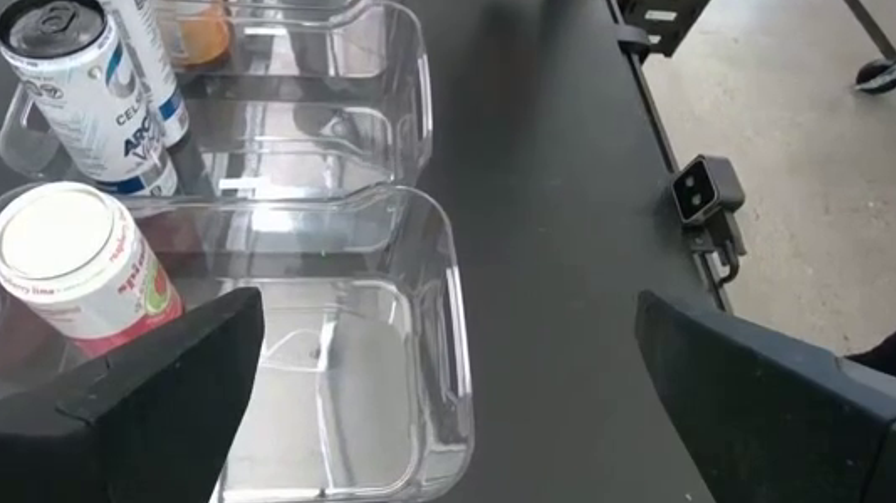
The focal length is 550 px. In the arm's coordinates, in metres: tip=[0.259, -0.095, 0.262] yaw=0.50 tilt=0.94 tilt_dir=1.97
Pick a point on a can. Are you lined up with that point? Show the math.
Can: pixel (79, 269)
Where the gripper would land if it went straight down: (371, 495)
Offset right in the image ≈ -0.147 m
Offset up in the image ≈ 0.078 m
Image right, in the arm's axes = (cos(yaw), sin(yaw)) = (cos(0.50), sin(0.50)) = (0.878, 0.479)
Image up, in the arm's axes = (-sin(yaw), cos(yaw)) = (-0.479, 0.878)
Move = offset right × image right + offset up × image up = -0.147 × (0.878, 0.479) + 0.078 × (-0.479, 0.878) = (-0.166, -0.002) m
New position = tip + move = (0.259, -0.095) + (-0.166, -0.002) = (0.093, -0.097) m
Length of the move = √((-0.166)² + (-0.002)²) = 0.166 m
Lined up (within 0.02 m)? 0.166 ≥ 0.02, so no
